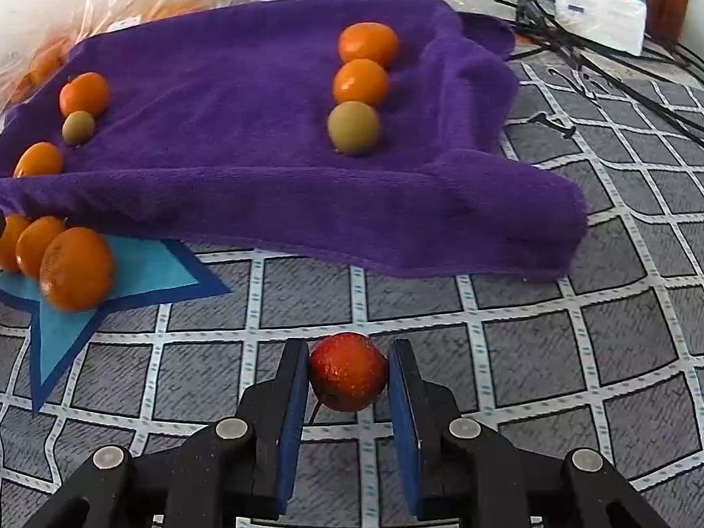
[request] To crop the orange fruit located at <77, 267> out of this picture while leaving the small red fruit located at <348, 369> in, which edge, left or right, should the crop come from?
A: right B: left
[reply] B: left
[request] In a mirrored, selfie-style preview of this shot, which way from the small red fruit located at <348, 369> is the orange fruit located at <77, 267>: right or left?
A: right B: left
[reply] A: right
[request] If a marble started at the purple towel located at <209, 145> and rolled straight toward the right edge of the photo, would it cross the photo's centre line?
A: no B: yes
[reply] B: yes
